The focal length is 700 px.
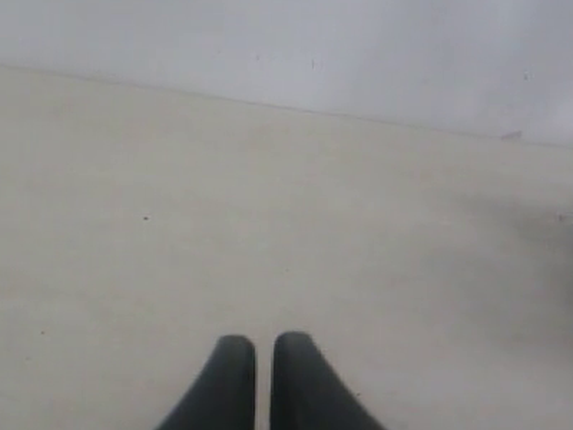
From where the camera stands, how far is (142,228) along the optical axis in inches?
17.67

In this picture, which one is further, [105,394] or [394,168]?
[394,168]

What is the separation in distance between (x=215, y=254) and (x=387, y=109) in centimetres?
31.0

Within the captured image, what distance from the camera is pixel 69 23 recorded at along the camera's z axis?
604 millimetres

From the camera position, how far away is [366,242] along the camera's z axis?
495mm

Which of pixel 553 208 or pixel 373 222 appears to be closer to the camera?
pixel 373 222

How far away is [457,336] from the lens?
0.42m

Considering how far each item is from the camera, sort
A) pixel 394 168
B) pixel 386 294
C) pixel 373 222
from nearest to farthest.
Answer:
pixel 386 294 → pixel 373 222 → pixel 394 168

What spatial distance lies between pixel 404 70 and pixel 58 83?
0.31 meters

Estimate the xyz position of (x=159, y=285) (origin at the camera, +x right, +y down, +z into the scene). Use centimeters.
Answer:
(-7.3, 4.1, 40.5)

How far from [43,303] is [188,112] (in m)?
0.28

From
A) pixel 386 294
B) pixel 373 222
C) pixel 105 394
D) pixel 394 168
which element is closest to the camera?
pixel 105 394

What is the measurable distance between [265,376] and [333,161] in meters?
0.49

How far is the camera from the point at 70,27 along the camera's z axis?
606mm

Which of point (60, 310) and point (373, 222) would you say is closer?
point (60, 310)

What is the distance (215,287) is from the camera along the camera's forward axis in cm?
41.4

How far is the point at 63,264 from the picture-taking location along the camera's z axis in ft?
1.32

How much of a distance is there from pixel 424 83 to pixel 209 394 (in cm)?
61.8

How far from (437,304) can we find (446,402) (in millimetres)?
86

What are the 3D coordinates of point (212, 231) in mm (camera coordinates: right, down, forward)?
(-49, 11, 465)

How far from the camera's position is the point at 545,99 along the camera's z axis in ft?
2.30

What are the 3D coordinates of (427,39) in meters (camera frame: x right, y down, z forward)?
(0.128, -0.160, 0.650)

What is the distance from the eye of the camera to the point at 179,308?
39.1cm
